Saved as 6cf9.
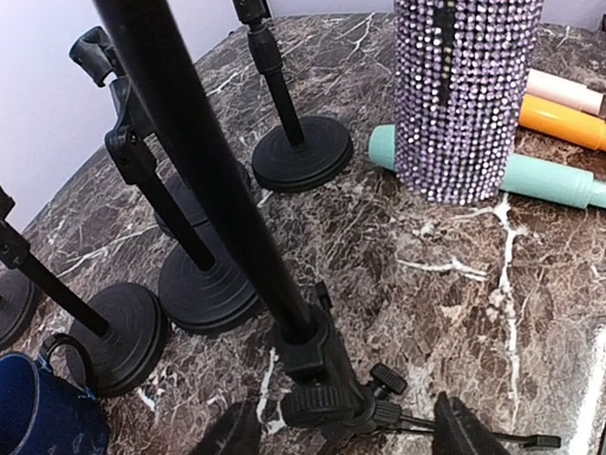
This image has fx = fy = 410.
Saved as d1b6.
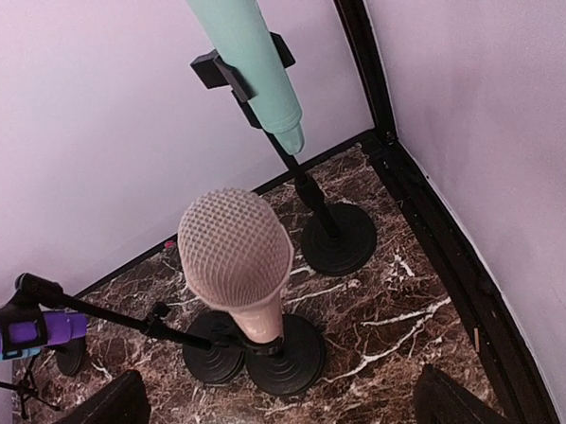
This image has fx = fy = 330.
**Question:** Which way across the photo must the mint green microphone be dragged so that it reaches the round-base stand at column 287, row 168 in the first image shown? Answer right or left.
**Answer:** left

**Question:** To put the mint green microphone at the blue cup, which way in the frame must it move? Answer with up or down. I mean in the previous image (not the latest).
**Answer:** down

